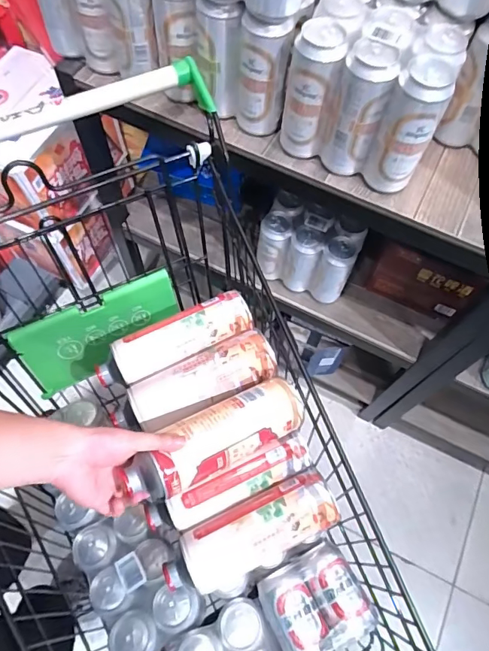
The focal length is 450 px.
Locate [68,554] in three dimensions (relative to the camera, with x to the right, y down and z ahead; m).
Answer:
(-0.423, 0.550, 1.092)

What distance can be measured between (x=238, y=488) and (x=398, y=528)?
85.8 centimetres

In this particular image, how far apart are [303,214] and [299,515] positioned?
1.824 feet

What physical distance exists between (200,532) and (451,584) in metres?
0.965

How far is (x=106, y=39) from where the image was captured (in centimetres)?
67.0

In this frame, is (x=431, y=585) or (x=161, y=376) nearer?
(x=161, y=376)

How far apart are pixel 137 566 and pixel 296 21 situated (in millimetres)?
755

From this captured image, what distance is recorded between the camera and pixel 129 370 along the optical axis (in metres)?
0.675

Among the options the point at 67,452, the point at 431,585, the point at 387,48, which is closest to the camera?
the point at 67,452

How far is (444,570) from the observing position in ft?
4.070

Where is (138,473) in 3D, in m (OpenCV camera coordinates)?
(-0.126, 0.177, 0.542)

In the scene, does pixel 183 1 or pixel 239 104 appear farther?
pixel 239 104

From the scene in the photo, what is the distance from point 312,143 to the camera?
2.124ft

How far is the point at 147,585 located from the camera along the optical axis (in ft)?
2.105

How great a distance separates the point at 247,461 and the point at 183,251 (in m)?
0.589

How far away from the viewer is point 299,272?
0.932m

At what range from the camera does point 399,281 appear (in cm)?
94.2

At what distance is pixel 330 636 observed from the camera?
574mm

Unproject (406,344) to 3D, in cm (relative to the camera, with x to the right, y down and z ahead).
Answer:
(34.6, 4.1, 96.9)

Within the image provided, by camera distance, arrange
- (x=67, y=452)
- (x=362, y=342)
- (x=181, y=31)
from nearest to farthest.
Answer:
1. (x=67, y=452)
2. (x=181, y=31)
3. (x=362, y=342)

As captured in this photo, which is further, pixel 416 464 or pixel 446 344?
pixel 416 464

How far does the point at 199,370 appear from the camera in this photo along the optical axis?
64.6 cm

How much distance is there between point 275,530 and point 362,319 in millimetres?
536
